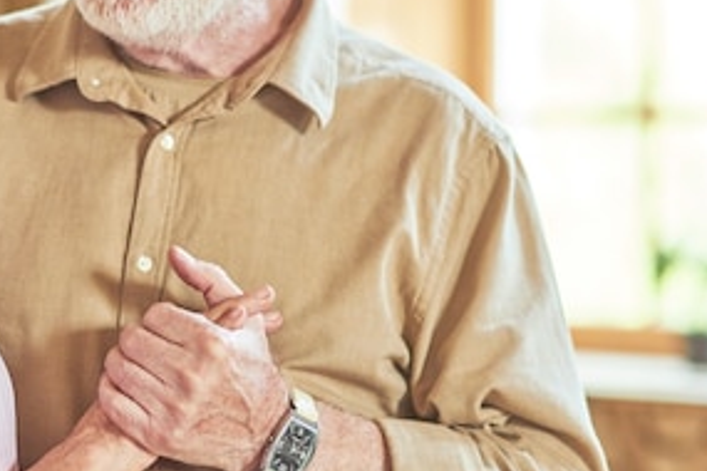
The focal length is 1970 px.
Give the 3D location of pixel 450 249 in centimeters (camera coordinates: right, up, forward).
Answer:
(9, -1, 192)

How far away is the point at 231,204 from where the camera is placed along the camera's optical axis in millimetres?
1901

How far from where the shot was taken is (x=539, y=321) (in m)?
1.92

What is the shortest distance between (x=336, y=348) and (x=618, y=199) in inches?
91.5

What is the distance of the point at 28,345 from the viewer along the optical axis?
186cm

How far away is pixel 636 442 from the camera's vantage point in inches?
142

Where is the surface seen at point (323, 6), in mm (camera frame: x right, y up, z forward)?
(-31, 236, 2022)

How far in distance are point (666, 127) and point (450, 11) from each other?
52 centimetres

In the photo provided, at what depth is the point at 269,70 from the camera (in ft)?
6.34

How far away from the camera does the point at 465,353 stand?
1.88 m

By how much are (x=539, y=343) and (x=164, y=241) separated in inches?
14.7

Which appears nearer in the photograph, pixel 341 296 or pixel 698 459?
pixel 341 296

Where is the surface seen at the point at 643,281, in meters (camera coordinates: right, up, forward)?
(0.60, -0.09, 4.11)

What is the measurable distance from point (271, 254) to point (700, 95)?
2280mm

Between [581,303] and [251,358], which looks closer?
[251,358]

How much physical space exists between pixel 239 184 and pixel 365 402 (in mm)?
243

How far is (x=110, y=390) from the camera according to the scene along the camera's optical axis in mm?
1682

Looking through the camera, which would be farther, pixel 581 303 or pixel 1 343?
pixel 581 303

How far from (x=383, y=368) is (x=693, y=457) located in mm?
1785

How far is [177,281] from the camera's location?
6.11ft

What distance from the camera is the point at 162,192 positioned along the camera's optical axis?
1.89m
